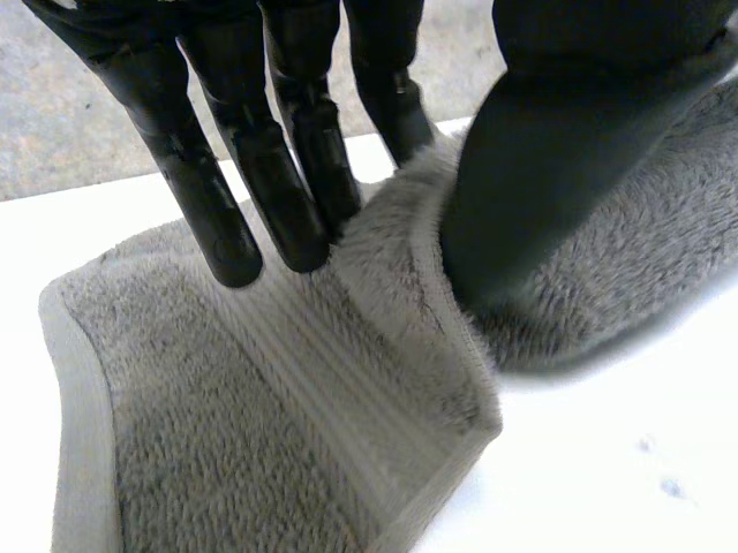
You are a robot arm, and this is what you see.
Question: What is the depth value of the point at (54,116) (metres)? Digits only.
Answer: 0.572

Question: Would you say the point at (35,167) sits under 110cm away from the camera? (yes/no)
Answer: Yes

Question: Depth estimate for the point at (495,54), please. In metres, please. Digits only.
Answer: 0.801

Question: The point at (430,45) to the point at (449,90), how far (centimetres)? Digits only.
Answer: 8.1

